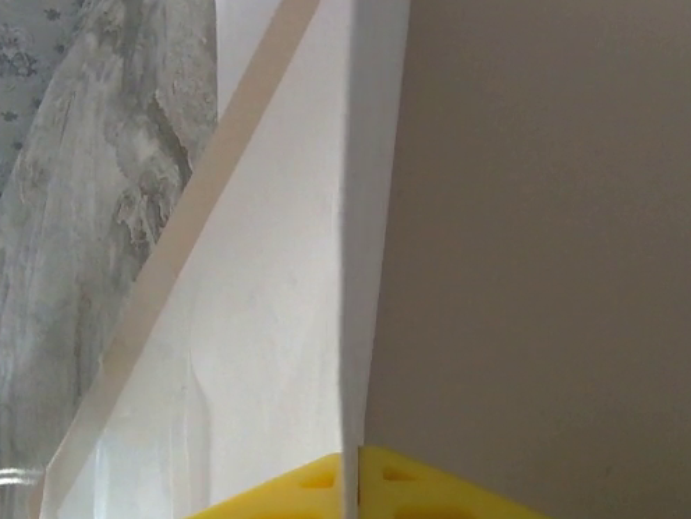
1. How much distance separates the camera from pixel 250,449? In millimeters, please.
It's 174 millimeters away.
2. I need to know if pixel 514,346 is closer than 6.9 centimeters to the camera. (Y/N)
N
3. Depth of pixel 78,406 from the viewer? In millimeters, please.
283 millimeters.
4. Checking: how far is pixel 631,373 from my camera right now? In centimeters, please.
It's about 10.2 centimeters away.
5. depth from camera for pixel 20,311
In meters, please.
0.404 meters from the camera.
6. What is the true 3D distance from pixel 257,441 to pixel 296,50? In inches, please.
Roughly 5.8 inches in a straight line.
